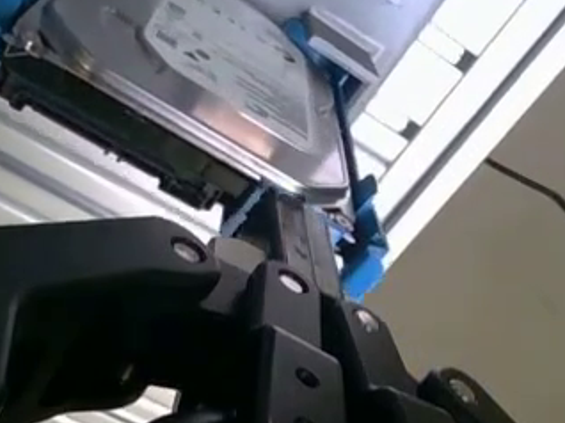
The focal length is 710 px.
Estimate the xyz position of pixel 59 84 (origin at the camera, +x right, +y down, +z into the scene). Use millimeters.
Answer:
(-53, -30, 168)

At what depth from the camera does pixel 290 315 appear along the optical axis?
0.111 m

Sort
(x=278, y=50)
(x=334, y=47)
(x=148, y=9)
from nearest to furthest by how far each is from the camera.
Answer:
(x=148, y=9)
(x=278, y=50)
(x=334, y=47)

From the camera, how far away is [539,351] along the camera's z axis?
1464 millimetres

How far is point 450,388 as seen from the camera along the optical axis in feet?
0.377

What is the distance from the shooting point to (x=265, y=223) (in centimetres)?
15.6

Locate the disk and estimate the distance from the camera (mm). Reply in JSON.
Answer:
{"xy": [203, 59], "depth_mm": 208}

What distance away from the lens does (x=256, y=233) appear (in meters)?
0.156

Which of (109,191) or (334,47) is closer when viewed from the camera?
(334,47)

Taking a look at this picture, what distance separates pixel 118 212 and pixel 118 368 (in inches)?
10.47

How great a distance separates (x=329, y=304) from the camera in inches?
5.07

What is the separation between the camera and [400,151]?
35.3cm

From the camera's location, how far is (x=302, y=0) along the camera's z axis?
11.98 inches

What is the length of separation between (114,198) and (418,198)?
15.5 centimetres

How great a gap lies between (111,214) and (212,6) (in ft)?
0.490

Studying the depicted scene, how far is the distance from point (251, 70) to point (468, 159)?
0.532 ft

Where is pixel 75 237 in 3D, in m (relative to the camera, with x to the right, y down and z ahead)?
(-0.030, 0.004, 0.101)

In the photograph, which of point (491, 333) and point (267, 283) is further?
point (491, 333)
